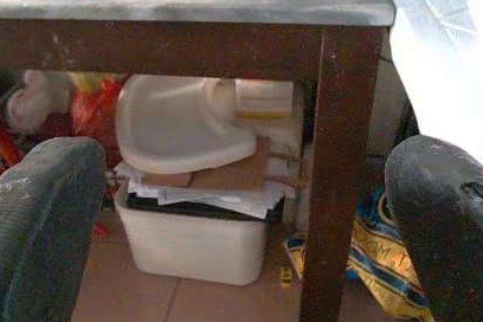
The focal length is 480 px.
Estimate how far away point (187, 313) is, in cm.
101.3
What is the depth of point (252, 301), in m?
1.035
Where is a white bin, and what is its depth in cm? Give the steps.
Pixel: (173, 245)
Edges: (123, 224), (262, 262)
Span in pixels = sqrt((262 - 123)**2 + (262 - 224)**2) = 144 px
Actual span ~ 30.6 cm
Distance = focal length * actual span / span in pixels = 480 * 30.6 / 144 = 102.0 cm
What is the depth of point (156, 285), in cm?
107.5
